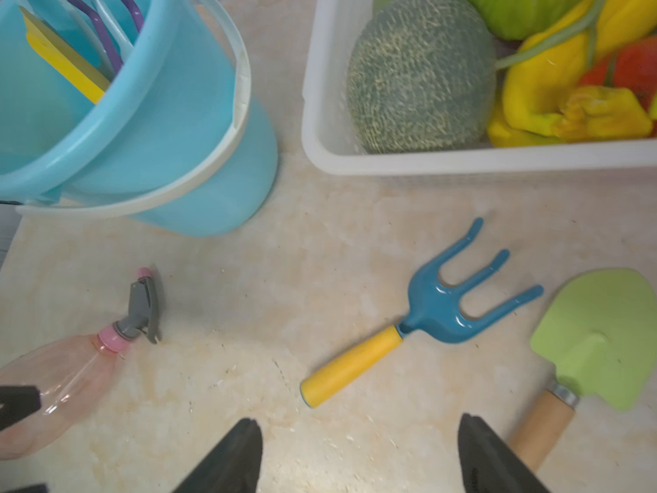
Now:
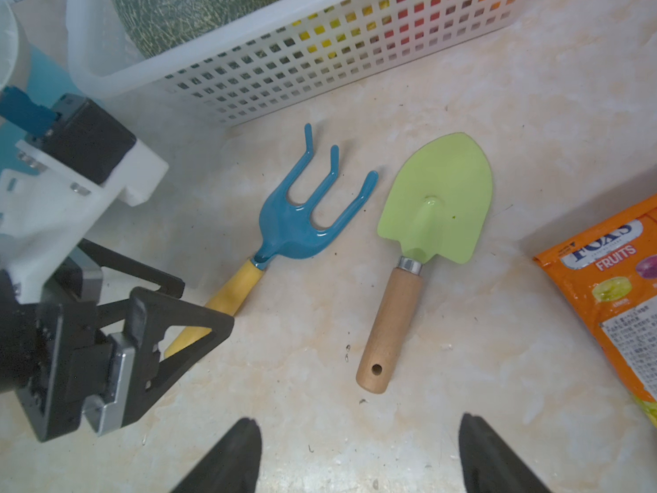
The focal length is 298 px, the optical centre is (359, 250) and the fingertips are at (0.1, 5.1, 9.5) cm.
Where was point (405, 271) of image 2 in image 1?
[559, 399]
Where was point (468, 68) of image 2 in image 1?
[655, 207]
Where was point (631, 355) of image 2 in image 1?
out of view
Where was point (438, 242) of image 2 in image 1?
[597, 380]
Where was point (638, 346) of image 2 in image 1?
out of view
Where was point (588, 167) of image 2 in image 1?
out of view
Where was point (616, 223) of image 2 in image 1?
out of view
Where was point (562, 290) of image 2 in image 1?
out of view
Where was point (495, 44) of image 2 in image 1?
out of view
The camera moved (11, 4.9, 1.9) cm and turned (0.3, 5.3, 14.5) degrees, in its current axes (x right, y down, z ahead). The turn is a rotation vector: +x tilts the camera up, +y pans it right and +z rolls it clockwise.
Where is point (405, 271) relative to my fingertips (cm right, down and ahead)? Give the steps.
Same point in image 1: (559, 399)
Lens distortion: small
Corrected for the turn = (559, 399) rotated by (-0.3, -5.3, -14.5) degrees = (550, 344)
Parallax in x = 550 - 405 = 145 px
Pixels from centre = 550 - 359 = 191 px
Depth = (focal length * move right - pixels from centre * move ahead) / parallax = (298 * 11 - 191 * 1.9) / 145 = (3278 - 362.9) / 145 = 2915.1 / 145 = 20.1 cm
Right of the camera = (x - centre x) * depth / focal length = (405 - 359) * 20.1 / 298 = 3.1 cm
Down from the camera = (y - centre y) * depth / focal length = (271 - 250) * 20.1 / 298 = 1.4 cm
From the fingertips = (right, down, depth) - fingertips = (3.1, 1.4, 20.1) - (0.1, 5.1, 9.5) = (3.0, -3.7, 10.6) cm
If I closed now, would that point be between the fingertips? no
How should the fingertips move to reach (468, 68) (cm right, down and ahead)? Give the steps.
Same point in image 1: (655, 207)
Lens distortion: small
Corrected for the turn = (655, 207) rotated by (-0.3, -5.3, -14.5) degrees = (587, 148)
Parallax in x = 587 - 468 = 119 px
Pixels from centre = 587 - 359 = 228 px
Depth = (focal length * move right - pixels from centre * move ahead) / parallax = (298 * 11 - 228 * 1.9) / 119 = (3278 - 433.2) / 119 = 2844.8 / 119 = 23.9 cm
Right of the camera: about 8.7 cm
Down from the camera: about -13.7 cm
From the fingertips = (right, down, depth) - fingertips = (8.7, -13.7, 23.9) - (0.1, 5.1, 9.5) = (8.6, -18.8, 14.4) cm
If I closed now, would that point be between the fingertips? no
